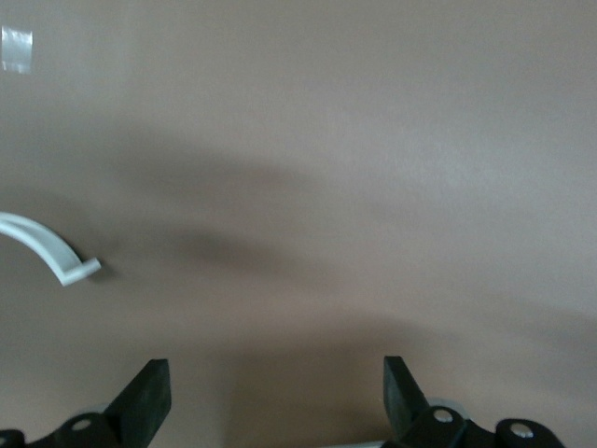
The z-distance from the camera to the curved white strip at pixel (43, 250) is 31 cm.
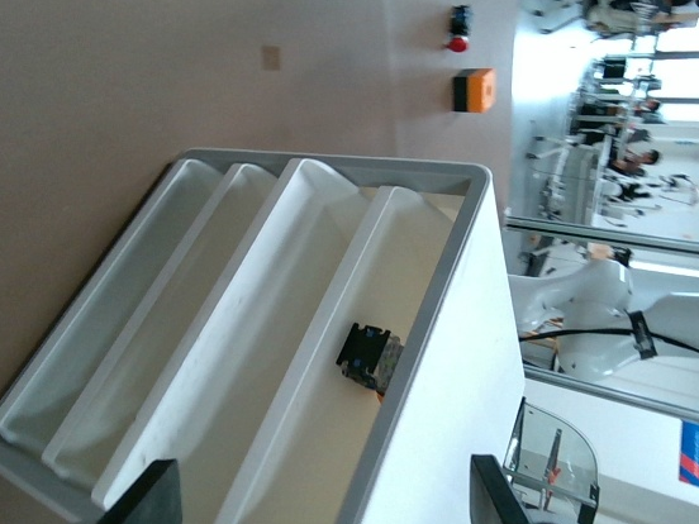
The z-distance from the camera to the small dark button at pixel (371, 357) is 32 cm.
